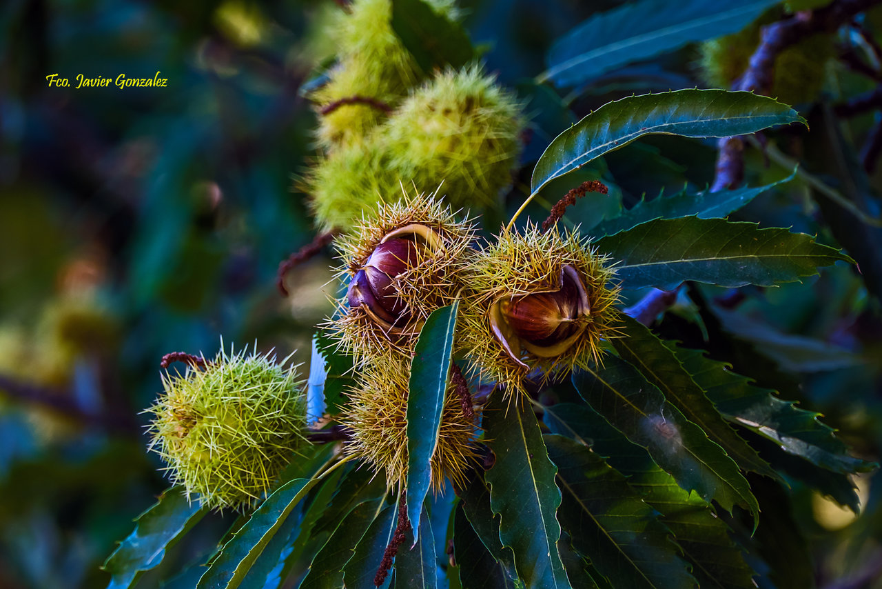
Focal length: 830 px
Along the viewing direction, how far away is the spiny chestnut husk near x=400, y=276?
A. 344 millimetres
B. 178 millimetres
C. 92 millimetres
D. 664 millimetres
A. 344 millimetres

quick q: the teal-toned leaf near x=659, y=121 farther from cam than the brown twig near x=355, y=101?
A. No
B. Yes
A. No

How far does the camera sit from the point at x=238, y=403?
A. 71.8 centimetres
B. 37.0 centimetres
B. 37.0 centimetres

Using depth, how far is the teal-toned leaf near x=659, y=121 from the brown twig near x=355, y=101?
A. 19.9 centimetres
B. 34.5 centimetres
A. 19.9 centimetres

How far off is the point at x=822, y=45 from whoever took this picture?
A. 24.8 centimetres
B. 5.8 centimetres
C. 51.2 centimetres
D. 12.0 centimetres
C. 51.2 centimetres

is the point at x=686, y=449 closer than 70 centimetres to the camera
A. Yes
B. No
A. Yes

